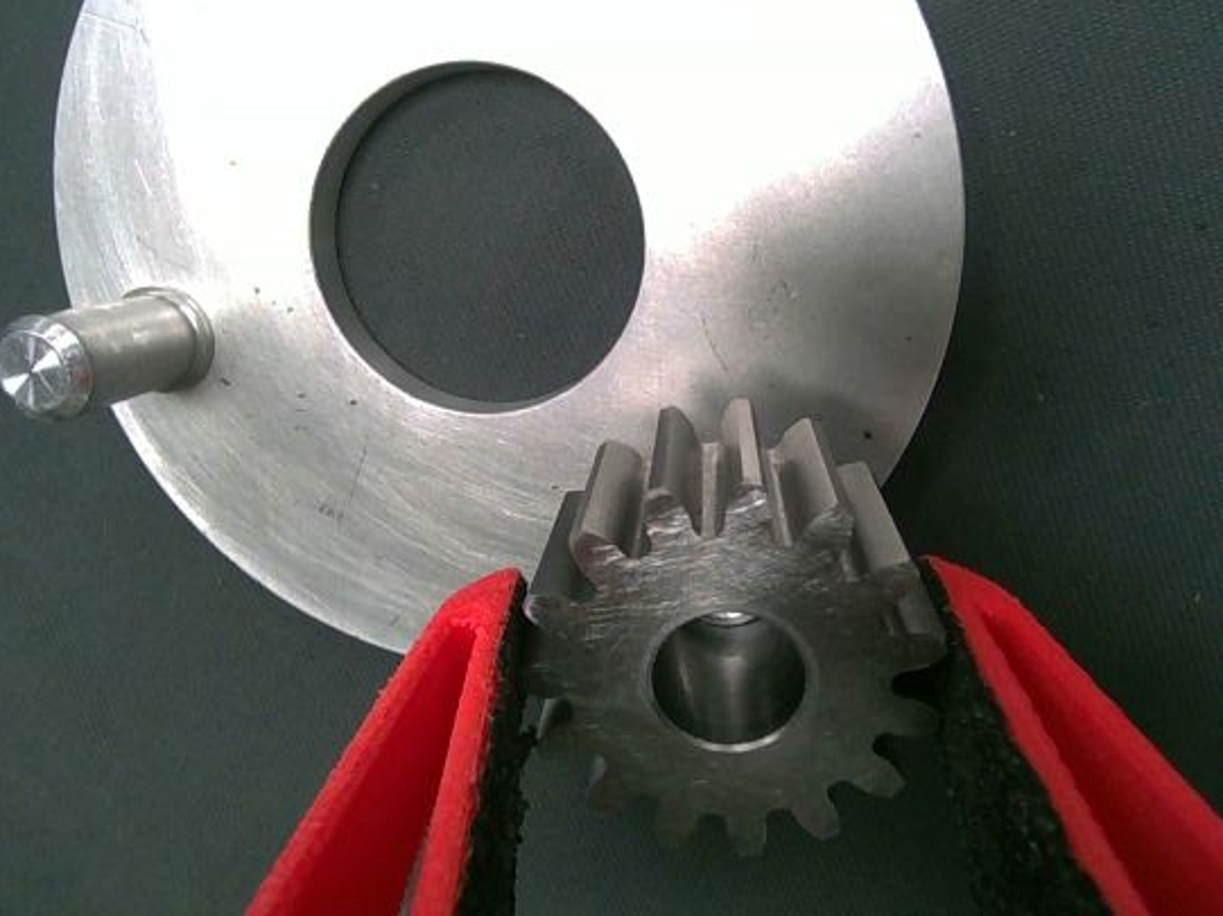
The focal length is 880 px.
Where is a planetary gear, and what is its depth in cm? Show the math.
Location: (735, 670)
Edges: (624, 446), (819, 836)
Span in pixels = √((819 - 624)² + (836 - 446)²) = 436 px
Real span ≈ 4.6 cm
Distance from the camera = focal length · real span / span in pixels = 880 · 4.6 / 436 = 9.3 cm
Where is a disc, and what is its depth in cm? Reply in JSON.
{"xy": [799, 170], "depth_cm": 11.8}
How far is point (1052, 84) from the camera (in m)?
0.12
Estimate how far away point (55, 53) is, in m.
0.14
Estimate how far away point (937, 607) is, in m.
0.08
